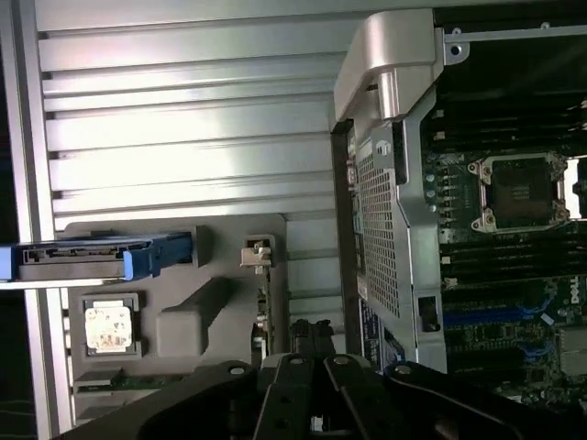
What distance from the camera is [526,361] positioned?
0.35m

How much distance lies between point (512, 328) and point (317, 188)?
0.24 m

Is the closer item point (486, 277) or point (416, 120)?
point (416, 120)

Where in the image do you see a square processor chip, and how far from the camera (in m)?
(111, 326), 0.345 m

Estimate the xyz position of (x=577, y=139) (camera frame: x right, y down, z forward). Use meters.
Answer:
(0.277, -0.082, 0.347)

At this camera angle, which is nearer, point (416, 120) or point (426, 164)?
point (416, 120)

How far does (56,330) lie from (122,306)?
8.5cm

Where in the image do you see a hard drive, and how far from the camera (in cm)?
(93,258), 21.0 cm

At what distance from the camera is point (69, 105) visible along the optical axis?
1.184 feet

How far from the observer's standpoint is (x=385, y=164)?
0.21 m

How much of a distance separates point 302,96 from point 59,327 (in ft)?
1.12

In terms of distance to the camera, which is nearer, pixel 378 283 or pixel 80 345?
pixel 378 283

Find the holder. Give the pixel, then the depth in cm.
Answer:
[184,321], 22.0 cm

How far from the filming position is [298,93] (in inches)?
14.18

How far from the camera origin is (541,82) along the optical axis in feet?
1.03

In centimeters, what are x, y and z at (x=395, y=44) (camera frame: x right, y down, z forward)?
(5.6, -9.8, 19.5)

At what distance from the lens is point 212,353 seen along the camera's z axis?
1.195 ft

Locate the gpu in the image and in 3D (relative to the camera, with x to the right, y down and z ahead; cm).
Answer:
(261, 303), at (-2.5, 6.4, 29.1)

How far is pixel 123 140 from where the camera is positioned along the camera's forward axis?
36.1 cm

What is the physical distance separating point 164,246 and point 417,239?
16.7 centimetres

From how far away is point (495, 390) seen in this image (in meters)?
0.35
